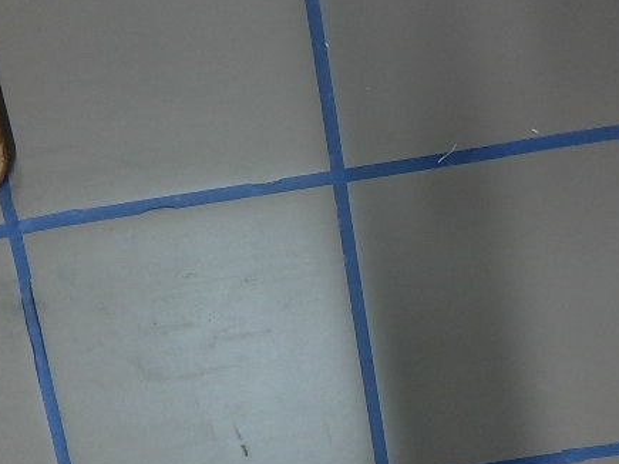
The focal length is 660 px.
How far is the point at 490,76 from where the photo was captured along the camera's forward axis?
1.530 ft

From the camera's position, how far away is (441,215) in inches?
18.77

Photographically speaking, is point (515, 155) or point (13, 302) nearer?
point (515, 155)

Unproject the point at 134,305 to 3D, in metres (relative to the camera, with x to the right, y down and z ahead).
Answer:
(-0.130, 0.055, 0.495)

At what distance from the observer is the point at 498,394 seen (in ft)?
1.594

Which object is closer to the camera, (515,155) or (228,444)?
(515,155)

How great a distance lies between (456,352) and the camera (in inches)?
19.09

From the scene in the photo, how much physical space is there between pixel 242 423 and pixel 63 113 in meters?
0.262

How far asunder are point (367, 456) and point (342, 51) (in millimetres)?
301

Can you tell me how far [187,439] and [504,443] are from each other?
0.243 m

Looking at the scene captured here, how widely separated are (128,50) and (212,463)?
311mm

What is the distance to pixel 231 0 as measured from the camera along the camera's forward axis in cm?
47.2

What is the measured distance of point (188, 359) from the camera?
0.497m

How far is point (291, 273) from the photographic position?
19.16 inches

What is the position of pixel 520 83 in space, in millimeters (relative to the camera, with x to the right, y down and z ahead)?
(150, -106, 466)

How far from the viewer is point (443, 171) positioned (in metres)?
0.474

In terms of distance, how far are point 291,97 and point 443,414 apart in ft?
0.858

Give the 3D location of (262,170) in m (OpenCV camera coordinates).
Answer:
(-0.034, -0.044, 0.481)

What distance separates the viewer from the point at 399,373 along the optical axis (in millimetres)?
489

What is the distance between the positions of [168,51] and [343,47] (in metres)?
0.123
